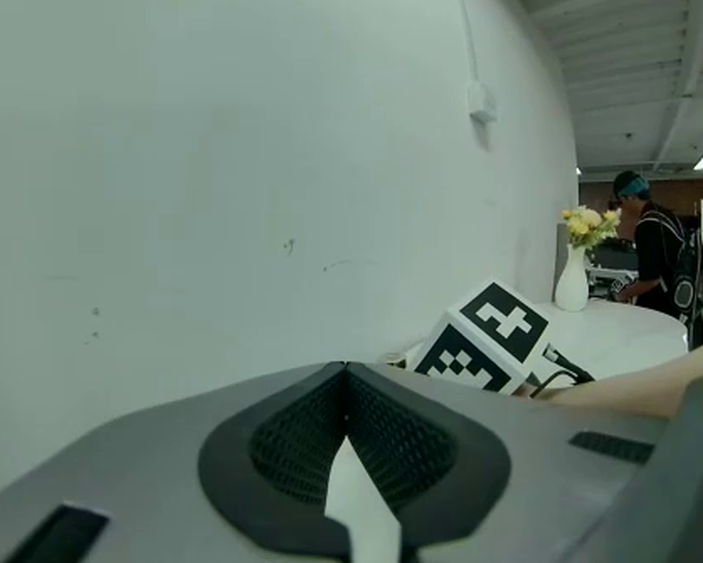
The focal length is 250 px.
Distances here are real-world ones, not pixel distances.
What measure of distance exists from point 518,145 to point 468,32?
17.28 inches

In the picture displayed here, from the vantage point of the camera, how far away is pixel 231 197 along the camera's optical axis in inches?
10.93

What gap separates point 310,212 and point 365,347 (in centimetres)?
25.4

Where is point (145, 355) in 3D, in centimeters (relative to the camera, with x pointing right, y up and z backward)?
(-24.2, -9.7, -25.2)

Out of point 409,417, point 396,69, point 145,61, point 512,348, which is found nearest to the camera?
point 409,417

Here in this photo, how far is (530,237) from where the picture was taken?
0.909m

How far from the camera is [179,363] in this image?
0.277 metres

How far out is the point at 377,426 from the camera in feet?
0.280

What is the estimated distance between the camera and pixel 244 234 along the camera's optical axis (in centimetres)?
29.7

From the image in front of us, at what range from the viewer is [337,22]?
0.959ft

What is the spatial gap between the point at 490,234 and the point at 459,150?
0.267 meters

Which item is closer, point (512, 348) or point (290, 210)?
point (512, 348)

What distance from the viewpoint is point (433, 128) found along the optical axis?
461 millimetres

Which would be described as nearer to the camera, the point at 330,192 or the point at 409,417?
the point at 409,417

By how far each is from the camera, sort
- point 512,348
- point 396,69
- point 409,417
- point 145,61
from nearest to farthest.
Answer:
point 409,417
point 512,348
point 145,61
point 396,69

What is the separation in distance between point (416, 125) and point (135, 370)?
1.970 feet

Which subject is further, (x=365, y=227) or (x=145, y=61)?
(x=365, y=227)

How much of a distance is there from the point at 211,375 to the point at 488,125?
0.871 meters

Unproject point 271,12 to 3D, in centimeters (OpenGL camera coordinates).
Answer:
(-11.6, 38.4, -23.4)

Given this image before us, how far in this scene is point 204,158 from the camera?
0.248 meters

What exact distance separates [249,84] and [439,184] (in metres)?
0.409

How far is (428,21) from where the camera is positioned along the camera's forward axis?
404 millimetres

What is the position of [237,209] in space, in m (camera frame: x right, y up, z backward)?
(-0.140, 0.086, -0.286)
